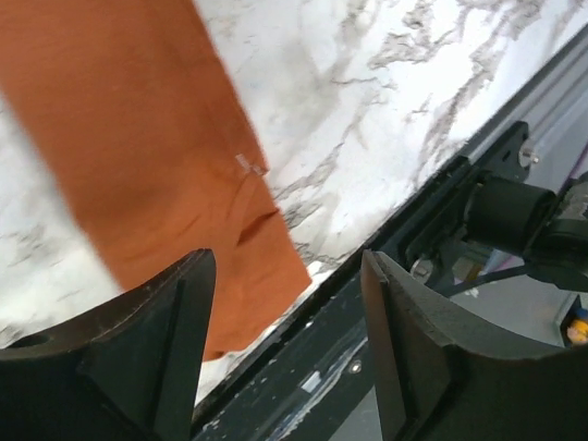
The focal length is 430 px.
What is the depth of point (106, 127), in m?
0.177
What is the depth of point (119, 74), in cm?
17.4
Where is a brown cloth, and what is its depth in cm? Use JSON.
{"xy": [88, 35], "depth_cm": 16.4}
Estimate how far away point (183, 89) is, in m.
0.194
